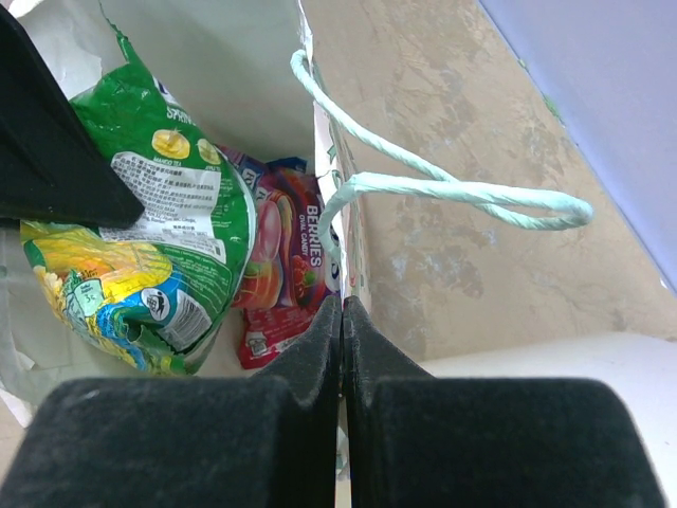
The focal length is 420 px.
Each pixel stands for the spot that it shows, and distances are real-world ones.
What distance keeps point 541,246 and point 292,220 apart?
0.265 meters

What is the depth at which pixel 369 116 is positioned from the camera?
1.454ft

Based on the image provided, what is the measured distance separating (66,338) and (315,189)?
249mm

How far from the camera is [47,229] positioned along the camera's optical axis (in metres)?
0.150

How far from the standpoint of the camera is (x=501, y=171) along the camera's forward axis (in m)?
0.446

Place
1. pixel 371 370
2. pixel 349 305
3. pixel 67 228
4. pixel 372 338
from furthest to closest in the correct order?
1. pixel 67 228
2. pixel 349 305
3. pixel 372 338
4. pixel 371 370

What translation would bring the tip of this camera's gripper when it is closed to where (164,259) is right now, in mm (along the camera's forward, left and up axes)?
(14, 70, 16)

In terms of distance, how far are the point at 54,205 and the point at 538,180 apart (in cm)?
44.2

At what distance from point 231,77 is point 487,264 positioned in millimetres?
299

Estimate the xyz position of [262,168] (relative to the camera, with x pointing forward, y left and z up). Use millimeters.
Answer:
(355, 71, 78)

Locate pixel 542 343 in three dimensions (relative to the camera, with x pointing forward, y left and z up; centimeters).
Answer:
(42.1, -20.1, -8.5)

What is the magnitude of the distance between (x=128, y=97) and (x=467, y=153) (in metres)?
0.358

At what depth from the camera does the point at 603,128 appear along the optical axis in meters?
0.437

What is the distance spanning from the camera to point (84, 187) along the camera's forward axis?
148mm

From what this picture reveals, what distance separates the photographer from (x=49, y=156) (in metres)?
0.140

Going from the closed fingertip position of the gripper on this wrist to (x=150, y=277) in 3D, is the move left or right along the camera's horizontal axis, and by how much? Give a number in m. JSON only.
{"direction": "left", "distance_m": 0.072}

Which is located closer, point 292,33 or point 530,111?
point 292,33

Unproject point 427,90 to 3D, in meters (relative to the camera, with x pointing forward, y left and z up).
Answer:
(0.453, -0.090, 0.185)

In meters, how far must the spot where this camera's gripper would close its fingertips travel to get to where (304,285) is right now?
0.211

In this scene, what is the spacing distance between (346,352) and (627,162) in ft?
1.521

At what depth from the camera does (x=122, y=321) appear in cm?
14.7

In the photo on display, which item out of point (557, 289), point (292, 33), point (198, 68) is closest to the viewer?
point (292, 33)

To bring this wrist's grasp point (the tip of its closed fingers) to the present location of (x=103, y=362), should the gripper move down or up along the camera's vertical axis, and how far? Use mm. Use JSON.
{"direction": "down", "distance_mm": 29}

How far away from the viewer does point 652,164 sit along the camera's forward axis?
40.9 cm

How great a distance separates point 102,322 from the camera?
0.480ft

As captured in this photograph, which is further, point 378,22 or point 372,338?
point 378,22

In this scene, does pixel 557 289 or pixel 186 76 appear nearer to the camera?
pixel 186 76
